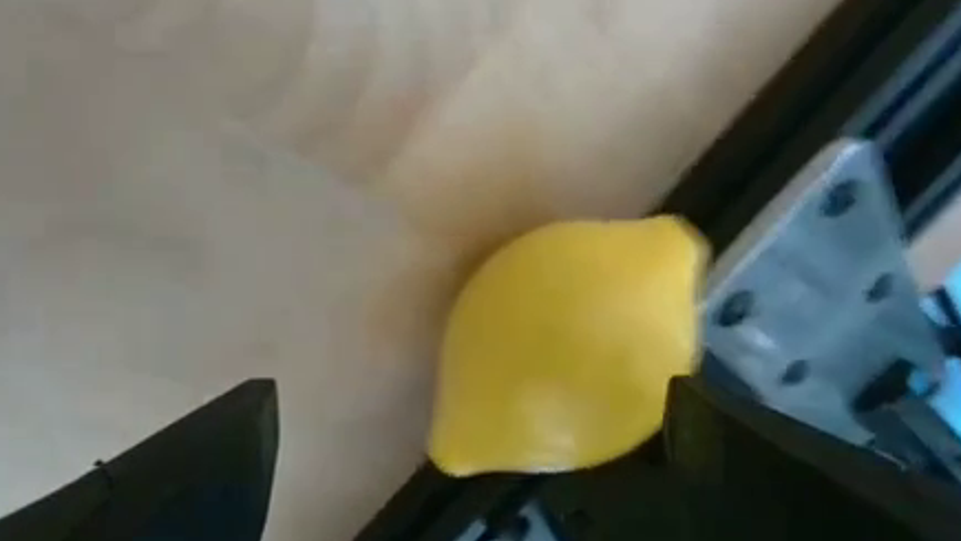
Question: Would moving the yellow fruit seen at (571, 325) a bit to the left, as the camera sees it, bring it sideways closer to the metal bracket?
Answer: no

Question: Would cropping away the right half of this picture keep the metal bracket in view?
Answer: no

